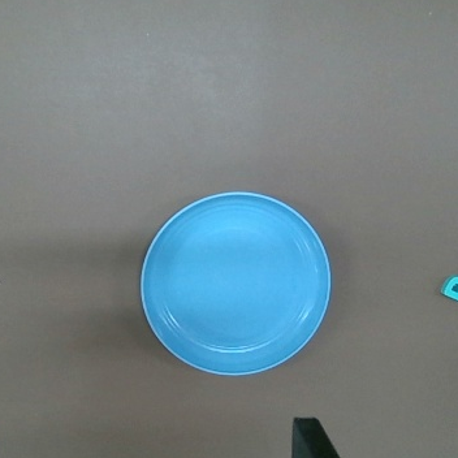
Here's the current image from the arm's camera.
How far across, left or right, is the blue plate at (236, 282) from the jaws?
right by 7.3 cm
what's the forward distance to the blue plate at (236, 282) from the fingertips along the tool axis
37.5 cm
